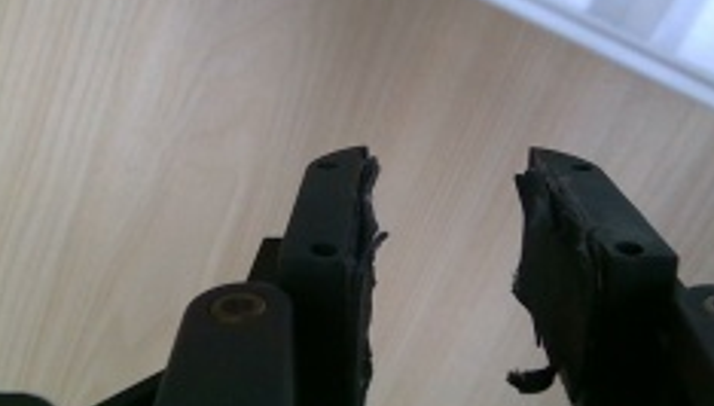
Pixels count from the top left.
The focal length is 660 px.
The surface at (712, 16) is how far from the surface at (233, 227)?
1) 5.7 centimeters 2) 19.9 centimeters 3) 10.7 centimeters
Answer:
2) 19.9 centimeters
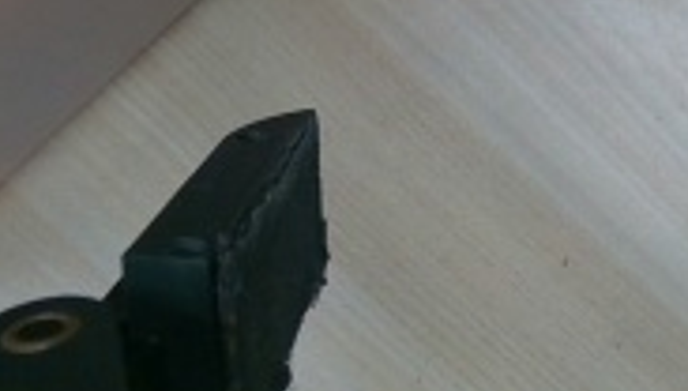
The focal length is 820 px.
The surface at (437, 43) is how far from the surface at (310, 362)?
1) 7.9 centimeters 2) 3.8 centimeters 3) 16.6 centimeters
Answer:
1) 7.9 centimeters
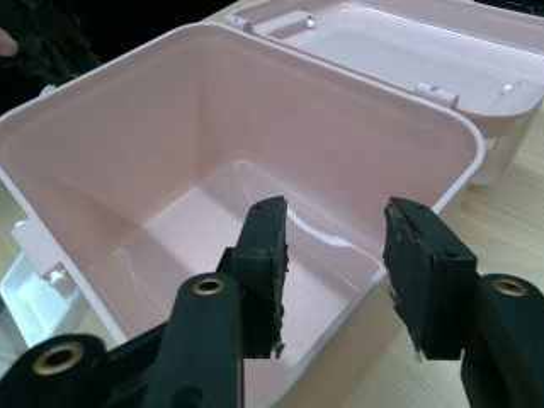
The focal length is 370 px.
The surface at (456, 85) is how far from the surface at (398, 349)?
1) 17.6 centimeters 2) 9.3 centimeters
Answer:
1) 17.6 centimeters
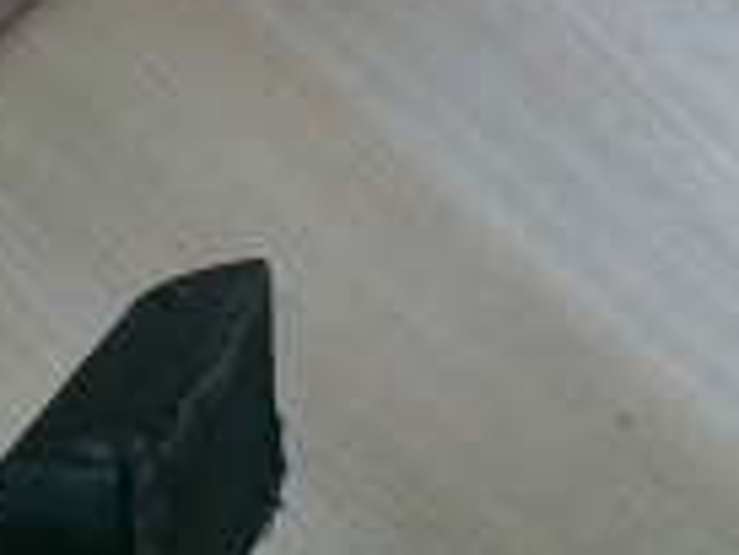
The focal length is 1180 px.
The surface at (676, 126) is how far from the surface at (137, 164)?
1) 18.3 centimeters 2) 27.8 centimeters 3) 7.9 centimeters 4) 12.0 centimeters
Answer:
3) 7.9 centimeters
